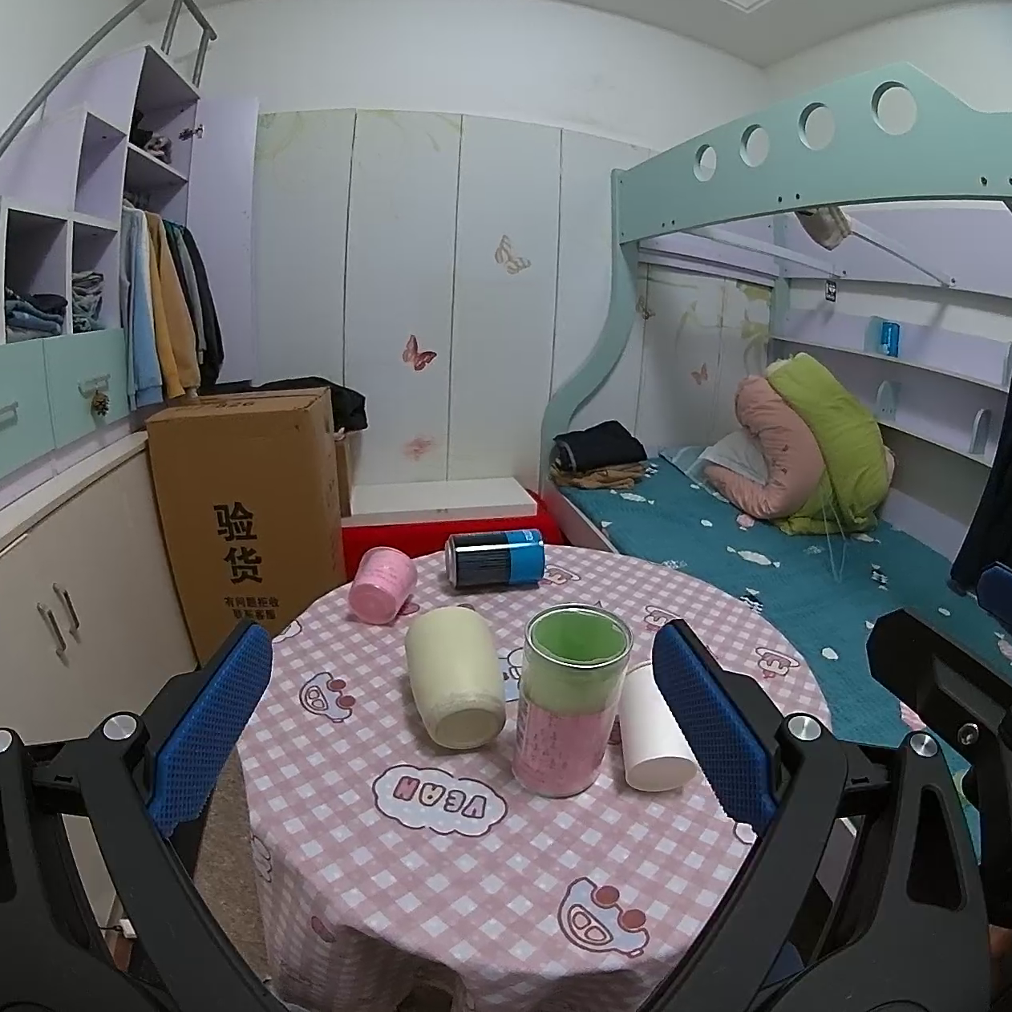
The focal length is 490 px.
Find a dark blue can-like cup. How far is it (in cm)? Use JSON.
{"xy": [495, 560], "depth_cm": 56.7}
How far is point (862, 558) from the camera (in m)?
1.158
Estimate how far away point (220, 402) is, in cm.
118.9
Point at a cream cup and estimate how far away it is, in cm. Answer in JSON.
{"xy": [455, 680], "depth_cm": 34.4}
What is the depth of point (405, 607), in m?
0.554
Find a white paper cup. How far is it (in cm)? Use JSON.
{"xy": [652, 728], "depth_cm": 30.2}
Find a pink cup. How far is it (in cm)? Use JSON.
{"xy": [383, 584], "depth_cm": 50.8}
